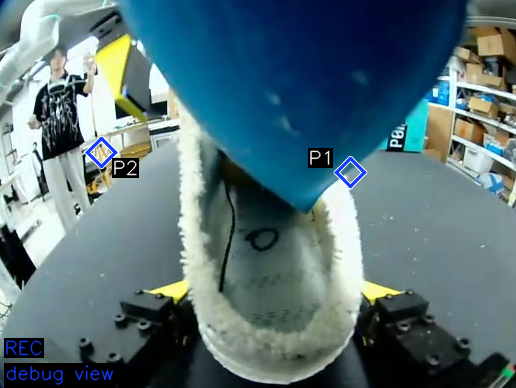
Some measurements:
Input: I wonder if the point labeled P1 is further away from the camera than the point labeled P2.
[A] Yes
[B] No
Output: [B]
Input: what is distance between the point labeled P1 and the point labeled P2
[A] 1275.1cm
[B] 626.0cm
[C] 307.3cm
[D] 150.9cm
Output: [C]
